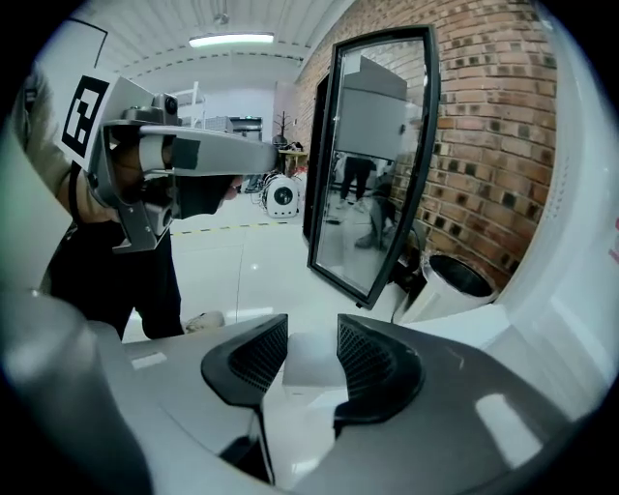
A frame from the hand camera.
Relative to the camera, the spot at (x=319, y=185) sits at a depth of 55.0 cm.
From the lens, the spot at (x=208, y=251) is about 84.9 cm away.
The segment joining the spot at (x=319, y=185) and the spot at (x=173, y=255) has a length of 102.4 cm.
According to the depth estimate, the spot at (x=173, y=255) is 77.0 cm from the camera.
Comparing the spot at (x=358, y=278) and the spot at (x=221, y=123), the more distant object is the spot at (x=221, y=123).
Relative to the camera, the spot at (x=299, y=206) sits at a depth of 149.2 cm.
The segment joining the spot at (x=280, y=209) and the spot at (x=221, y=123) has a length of 287.7 cm.
